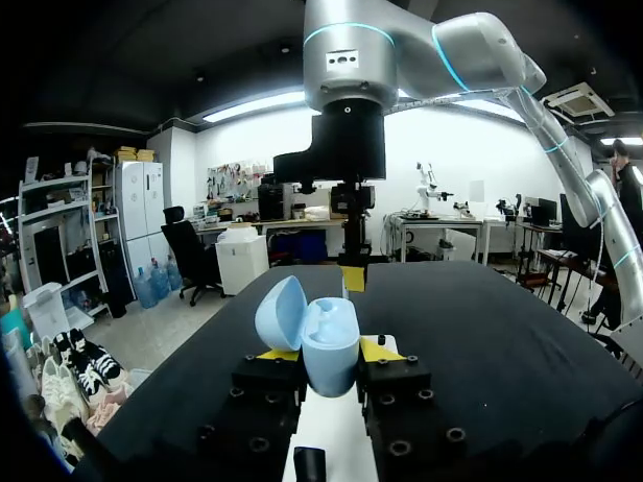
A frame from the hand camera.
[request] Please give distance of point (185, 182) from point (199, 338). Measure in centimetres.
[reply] 371.2 centimetres
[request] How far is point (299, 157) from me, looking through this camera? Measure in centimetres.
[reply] 19.2 centimetres
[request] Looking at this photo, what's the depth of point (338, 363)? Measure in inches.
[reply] 3.3 inches
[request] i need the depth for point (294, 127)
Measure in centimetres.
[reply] 301.7 centimetres
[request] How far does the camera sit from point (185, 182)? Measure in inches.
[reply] 123.1 inches
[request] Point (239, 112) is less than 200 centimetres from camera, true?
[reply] Nope
